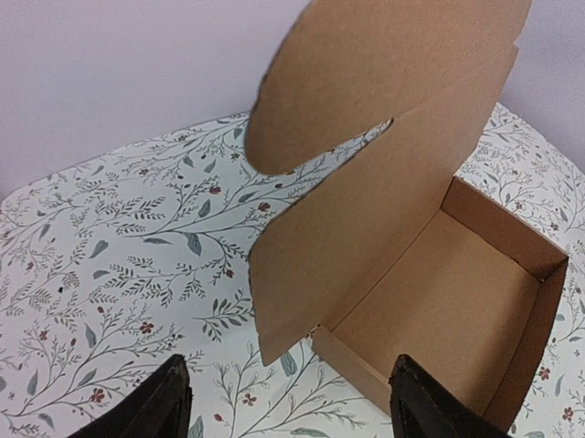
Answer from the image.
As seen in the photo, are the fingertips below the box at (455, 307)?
Yes.

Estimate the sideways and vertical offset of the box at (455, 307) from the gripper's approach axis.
Shift 18.0 centimeters right and 13.1 centimeters down.

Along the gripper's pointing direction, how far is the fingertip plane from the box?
About 16.5 centimeters, forward only.

